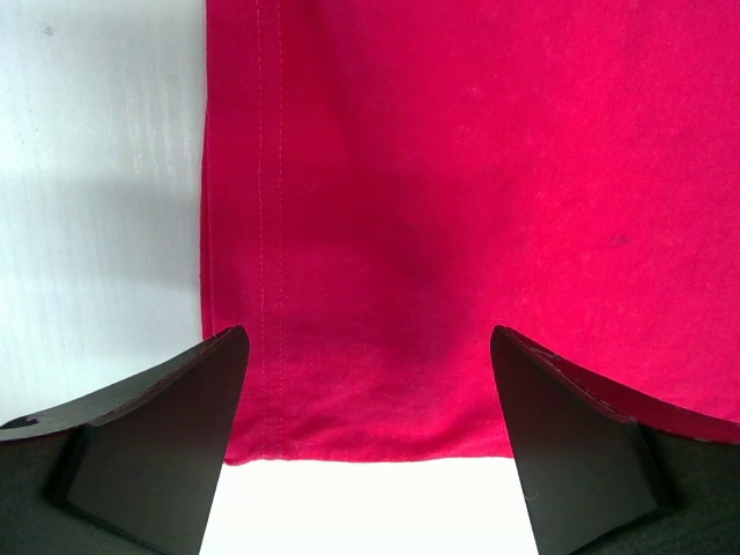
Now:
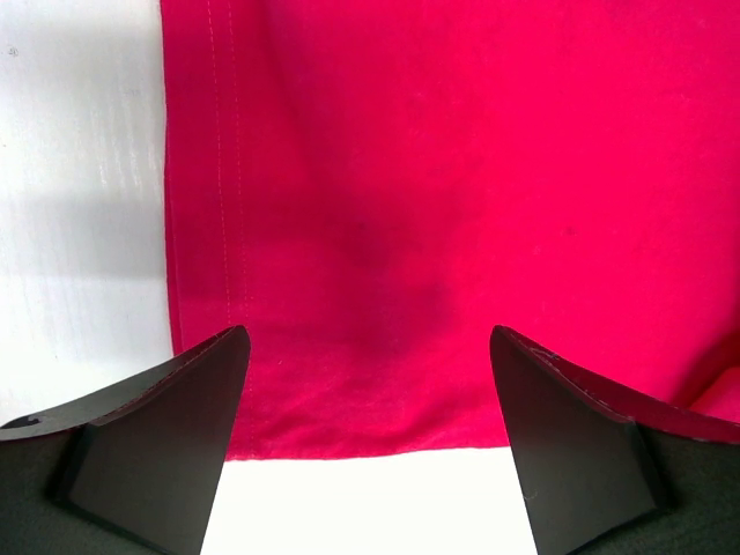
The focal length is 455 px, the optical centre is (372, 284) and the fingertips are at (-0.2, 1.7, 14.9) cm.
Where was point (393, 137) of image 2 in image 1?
[443, 134]
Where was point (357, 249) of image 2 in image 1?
[398, 251]
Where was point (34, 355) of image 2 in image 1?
[60, 345]
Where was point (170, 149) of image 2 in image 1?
[207, 139]
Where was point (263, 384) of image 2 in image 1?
[292, 384]
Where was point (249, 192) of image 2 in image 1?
[289, 187]
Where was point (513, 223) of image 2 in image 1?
[563, 229]
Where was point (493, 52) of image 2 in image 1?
[556, 45]
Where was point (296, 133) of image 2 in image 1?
[342, 126]
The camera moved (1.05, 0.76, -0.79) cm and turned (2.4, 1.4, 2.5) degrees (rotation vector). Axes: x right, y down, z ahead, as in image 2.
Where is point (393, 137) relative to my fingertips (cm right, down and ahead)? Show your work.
Same point in image 1: (443, 134)
Lens distortion: small
Corrected for the turn = (443, 134) rotated by (-2.4, -1.4, -2.5) degrees = (425, 153)
Parallax in x = 425 − 393 = 32 px
Pixels from centre = 425 − 372 = 53 px
Depth = (focal length × move right − pixels from centre × move ahead) / parallax = (455 × 1.05 − 53 × (-0.79)) / 32 = (477.75 − (-41.87)) / 32 = 519.62 / 32 = 16.2 cm
Right of the camera = (x − centre x) × depth / focal length = (393 − 372) × 16.2 / 455 = 0.7 cm
Down from the camera = (y − centre y) × depth / focal length = (137 − 284) × 16.2 / 455 = -5.2 cm
Offset = (right, down, depth) − fingertips = (0.7, -5.2, 16.2) − (-0.2, 1.7, 14.9) = (0.9, -6.9, 1.3) cm
Would closing now pinch that exact spot? no
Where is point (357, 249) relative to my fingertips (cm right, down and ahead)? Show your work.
Same point in image 1: (398, 251)
Lens distortion: small
Corrected for the turn = (398, 251) rotated by (-2.4, -1.4, -2.5) degrees = (386, 269)
Parallax in x = 386 − 357 = 29 px
Pixels from centre = 386 − 372 = 14 px
Depth = (focal length × move right − pixels from centre × move ahead) / parallax = (455 × 1.05 − 14 × (-0.79)) / 29 = (477.75 − (-11.06)) / 29 = 488.81 / 29 = 16.9 cm
Right of the camera = (x − centre x) × depth / focal length = (357 − 372) × 16.9 / 455 = -0.6 cm
Down from the camera = (y − centre y) × depth / focal length = (249 − 284) × 16.9 / 455 = -1.3 cm
Offset = (right, down, depth) − fingertips = (-0.6, -1.3, 16.9) − (-0.2, 1.7, 14.9) = (-0.4, -3.0, 2.0) cm
Would closing now pinch that exact spot? no
